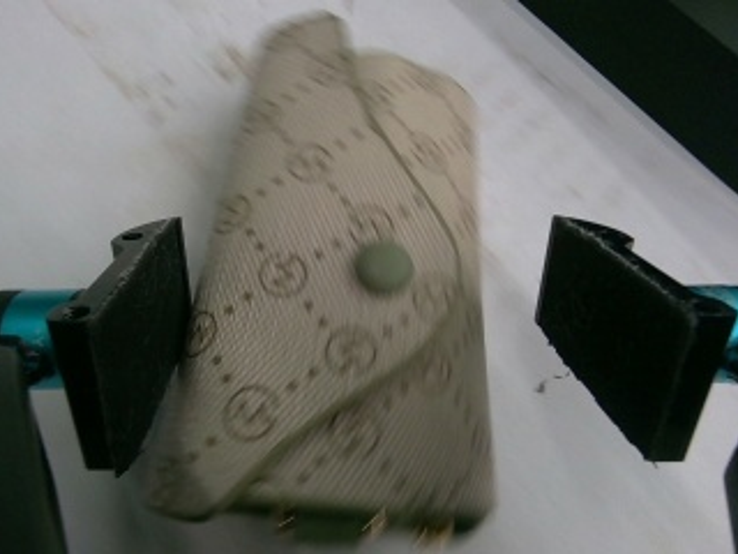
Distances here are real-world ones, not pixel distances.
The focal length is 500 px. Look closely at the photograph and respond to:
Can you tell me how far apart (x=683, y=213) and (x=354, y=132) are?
119 millimetres

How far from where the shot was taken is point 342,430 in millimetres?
86

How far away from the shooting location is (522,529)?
11.1cm

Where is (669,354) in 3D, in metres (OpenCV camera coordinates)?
(0.047, 0.012, 0.082)

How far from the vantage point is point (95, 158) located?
0.118 m

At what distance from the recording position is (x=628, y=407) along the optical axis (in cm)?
9.2

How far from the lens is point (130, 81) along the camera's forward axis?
0.130 meters

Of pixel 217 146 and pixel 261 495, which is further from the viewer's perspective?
pixel 217 146

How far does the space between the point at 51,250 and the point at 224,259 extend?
0.150ft

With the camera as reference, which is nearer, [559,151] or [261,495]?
[261,495]

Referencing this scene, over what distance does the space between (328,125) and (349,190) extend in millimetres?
16

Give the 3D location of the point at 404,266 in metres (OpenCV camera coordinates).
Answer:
(0.007, -0.002, 0.097)

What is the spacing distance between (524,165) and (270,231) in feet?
0.306

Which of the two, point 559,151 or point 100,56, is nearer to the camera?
point 100,56

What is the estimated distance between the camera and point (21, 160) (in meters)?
0.113

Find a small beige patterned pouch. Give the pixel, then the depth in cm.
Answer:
[344,301], 9.3 cm

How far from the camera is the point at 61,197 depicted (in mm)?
112

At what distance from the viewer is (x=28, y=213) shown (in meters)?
0.108
